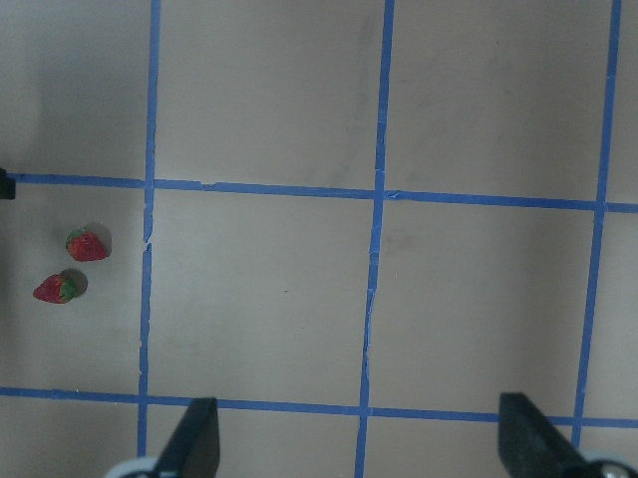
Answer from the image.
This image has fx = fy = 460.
What's the distance to point (329, 332) from the camera position in centimetres?
approx. 50.0 centimeters
Is point (196, 265) in excess of 20 centimeters from the lens? Yes or no?
yes
How far back from the lens is point (296, 253) in centimetres?
approx. 49.3 centimeters
I'd like to know the distance between point (296, 253) and point (196, 265). I need it in centimetres.
approx. 10.7 centimeters
Say the depth of point (13, 181). I need it in centimetres.
approx. 47.3 centimeters
Point (70, 332) is how far from the camera in centimetres?
approx. 50.0 centimeters
Roughly how far is point (70, 332) from point (425, 108) in the actual scene in centimetres?
approx. 44.8 centimeters
